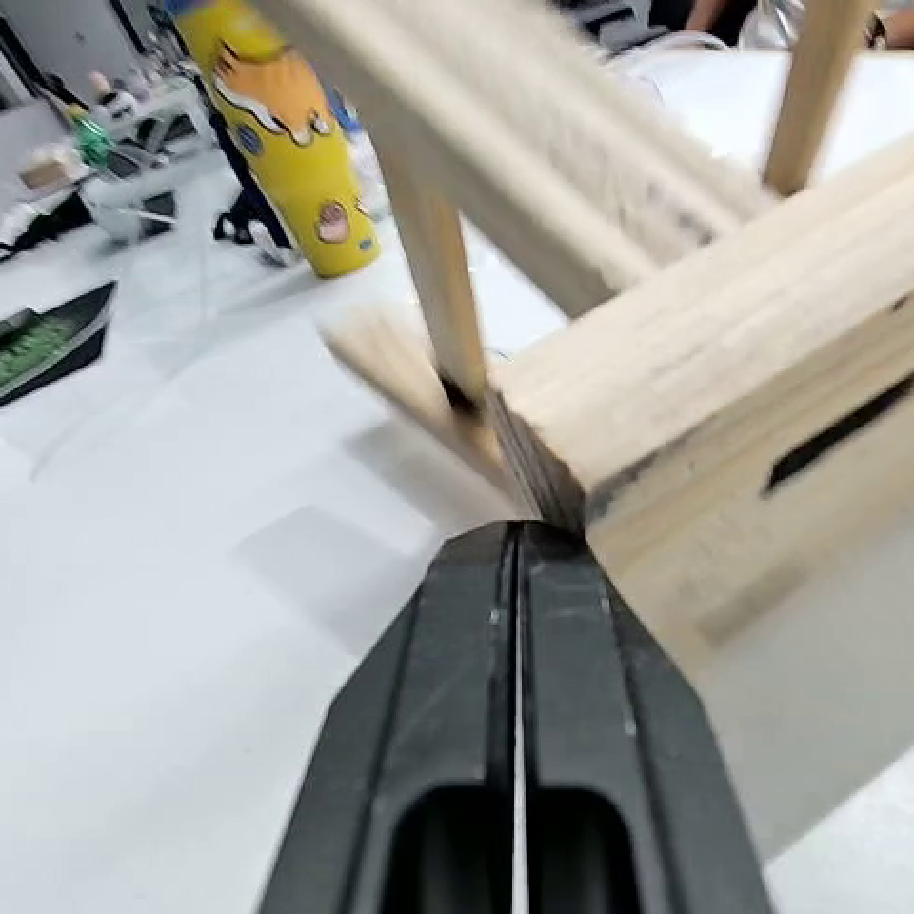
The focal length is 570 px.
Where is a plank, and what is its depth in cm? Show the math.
Pixel: (814, 86)
Edges: (787, 85), (836, 100)
Size in pixels = √((836 − 787)² + (100 − 85)²) = 51 px
Physical size ≈ 1.7 cm
Distance from the camera = focal length × physical size ÷ size in pixels = 570 × 1.7 ÷ 51 = 19.0 cm
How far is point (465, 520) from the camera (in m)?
0.26
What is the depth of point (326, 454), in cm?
32.7
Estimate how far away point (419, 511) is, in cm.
27.1
